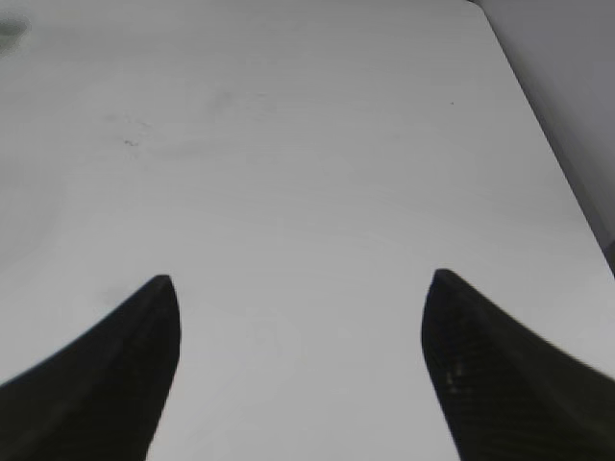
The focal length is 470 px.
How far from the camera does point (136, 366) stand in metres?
0.09

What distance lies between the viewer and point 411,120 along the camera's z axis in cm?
47.5

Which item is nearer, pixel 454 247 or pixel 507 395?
pixel 507 395

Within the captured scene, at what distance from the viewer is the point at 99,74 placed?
0.49m

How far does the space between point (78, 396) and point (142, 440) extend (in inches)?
1.27

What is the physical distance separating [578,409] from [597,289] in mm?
357

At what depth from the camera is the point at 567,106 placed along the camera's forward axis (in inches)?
19.41

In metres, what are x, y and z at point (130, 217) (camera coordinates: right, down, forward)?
(-0.145, 0.004, 0.383)

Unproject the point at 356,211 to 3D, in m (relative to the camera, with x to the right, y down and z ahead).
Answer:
(0.040, -0.001, 0.401)

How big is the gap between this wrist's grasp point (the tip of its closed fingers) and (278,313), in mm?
225

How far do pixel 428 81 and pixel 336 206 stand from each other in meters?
0.21

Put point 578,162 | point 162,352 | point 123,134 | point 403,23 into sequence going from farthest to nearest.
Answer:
1. point 403,23
2. point 578,162
3. point 123,134
4. point 162,352

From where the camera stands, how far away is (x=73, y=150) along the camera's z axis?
1.391 ft

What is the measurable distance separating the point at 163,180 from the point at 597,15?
42.8cm

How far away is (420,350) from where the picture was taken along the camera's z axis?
13.02 inches

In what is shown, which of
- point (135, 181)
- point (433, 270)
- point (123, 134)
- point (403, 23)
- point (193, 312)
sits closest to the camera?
point (193, 312)

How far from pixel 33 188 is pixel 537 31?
1.749 feet

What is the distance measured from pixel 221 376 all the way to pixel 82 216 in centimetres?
17.7

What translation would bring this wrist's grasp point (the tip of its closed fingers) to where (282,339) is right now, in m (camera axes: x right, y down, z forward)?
(-0.018, 0.063, 0.208)

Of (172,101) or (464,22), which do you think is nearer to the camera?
(172,101)

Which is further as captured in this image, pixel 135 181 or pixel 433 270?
pixel 135 181

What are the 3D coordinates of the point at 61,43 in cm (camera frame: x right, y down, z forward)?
(-27.1, -18.5, 51.8)

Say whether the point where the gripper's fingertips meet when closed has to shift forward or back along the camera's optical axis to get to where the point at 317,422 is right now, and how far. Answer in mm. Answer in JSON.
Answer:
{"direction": "forward", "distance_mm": 177}

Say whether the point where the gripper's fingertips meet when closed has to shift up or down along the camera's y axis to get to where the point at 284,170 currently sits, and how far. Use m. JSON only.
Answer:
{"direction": "up", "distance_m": 0.064}

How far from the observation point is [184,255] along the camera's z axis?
0.36m

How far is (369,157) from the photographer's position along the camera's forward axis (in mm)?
441

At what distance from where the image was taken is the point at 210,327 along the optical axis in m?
0.33
